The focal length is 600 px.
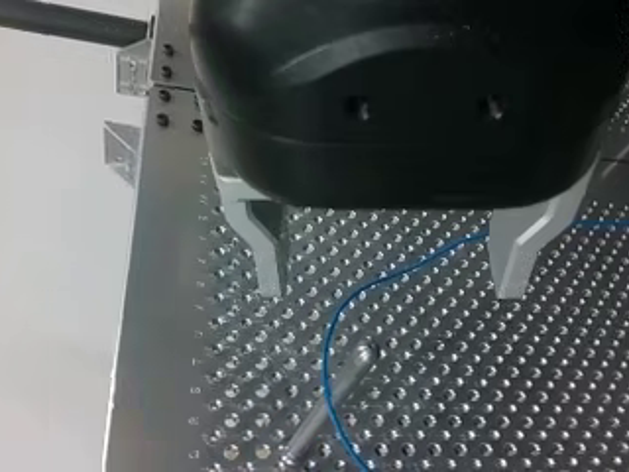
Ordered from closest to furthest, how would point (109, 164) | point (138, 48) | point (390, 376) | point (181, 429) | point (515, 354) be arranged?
point (181, 429) < point (390, 376) < point (515, 354) < point (109, 164) < point (138, 48)

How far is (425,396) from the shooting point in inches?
17.13

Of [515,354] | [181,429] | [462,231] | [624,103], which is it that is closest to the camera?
[181,429]

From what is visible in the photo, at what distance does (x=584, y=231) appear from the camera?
579mm

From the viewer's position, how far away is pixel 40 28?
0.594 meters

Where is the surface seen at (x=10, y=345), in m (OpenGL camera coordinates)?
(-0.188, -0.068, -0.382)

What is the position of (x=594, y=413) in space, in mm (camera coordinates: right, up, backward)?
(221, -140, -458)

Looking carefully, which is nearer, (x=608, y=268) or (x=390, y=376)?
(x=390, y=376)

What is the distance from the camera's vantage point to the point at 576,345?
496 mm

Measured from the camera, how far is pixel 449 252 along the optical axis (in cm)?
51.6

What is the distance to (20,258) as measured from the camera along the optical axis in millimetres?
418

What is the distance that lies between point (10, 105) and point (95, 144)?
7.2 centimetres

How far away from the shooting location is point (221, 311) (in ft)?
1.407

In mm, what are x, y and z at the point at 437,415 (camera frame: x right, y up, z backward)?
(89, -130, -424)

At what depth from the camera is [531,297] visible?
511 mm

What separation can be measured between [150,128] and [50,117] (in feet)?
0.259

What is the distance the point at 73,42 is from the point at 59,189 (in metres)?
0.171

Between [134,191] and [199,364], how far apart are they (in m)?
0.155

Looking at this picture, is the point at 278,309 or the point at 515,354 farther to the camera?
the point at 515,354

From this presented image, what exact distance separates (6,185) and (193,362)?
0.194m

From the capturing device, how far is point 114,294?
420mm

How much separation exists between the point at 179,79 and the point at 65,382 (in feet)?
0.954

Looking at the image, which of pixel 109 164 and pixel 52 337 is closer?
pixel 52 337
